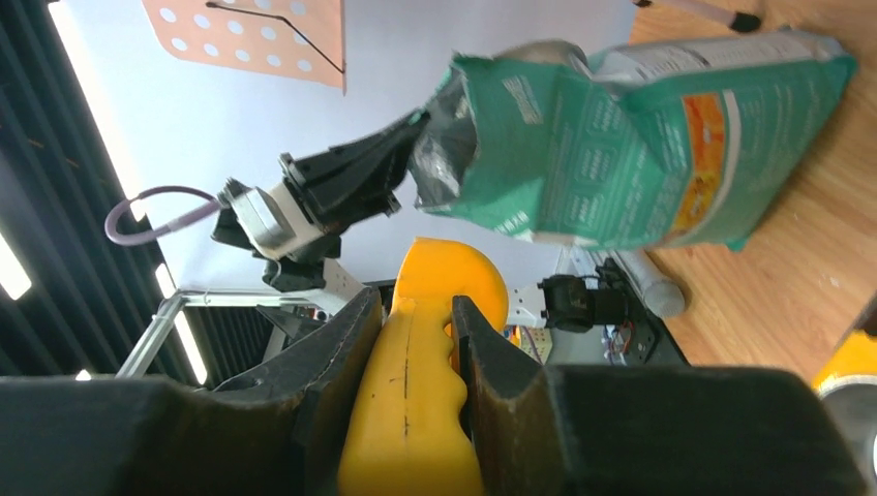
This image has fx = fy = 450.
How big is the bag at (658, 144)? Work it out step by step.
Real span: about 34.4 cm
Opposite edges: (410, 160), (815, 135)
Span in the image = sqrt((815 - 410)^2 + (160 - 135)^2) = 406 px
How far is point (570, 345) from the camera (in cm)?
98.6
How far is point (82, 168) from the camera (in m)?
2.286
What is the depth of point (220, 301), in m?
1.079
